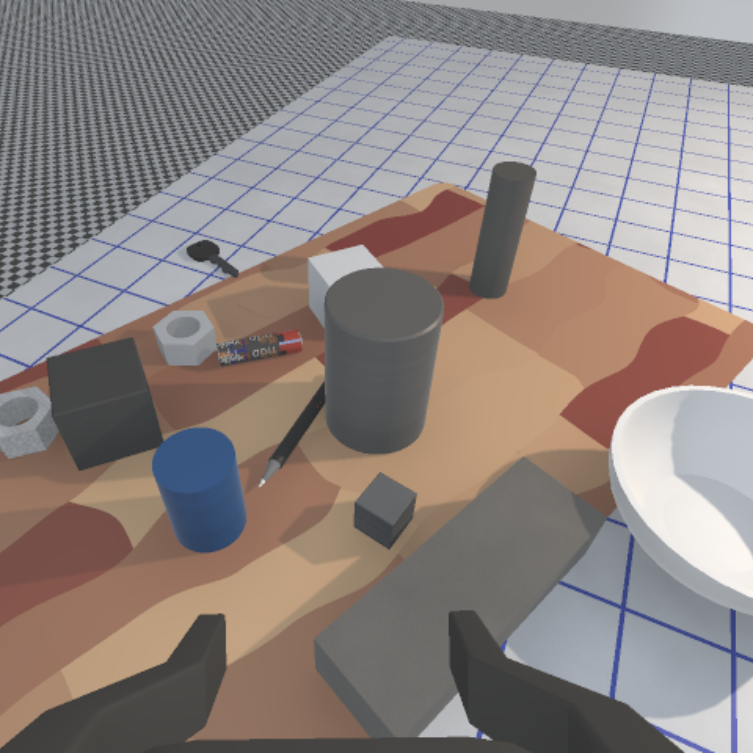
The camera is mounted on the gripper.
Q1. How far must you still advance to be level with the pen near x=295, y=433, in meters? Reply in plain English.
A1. The fingertips would come level with the pen near x=295, y=433 after a forward move of 0.144 m.

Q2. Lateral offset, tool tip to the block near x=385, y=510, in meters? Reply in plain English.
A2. In the left-right direction, the block near x=385, y=510 is displaced from the claw by 0.020 m right.

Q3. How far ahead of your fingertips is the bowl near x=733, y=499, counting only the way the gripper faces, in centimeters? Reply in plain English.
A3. To be level with the bowl near x=733, y=499, the gripper must still advance 12.1 cm.

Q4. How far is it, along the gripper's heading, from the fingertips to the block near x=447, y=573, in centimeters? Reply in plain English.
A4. Depth-wise, along the approach, the block near x=447, y=573 lies in front of the fingers by 6.4 cm.

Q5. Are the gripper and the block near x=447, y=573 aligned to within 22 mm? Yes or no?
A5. No.

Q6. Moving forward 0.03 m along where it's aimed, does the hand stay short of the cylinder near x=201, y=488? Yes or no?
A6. Yes.

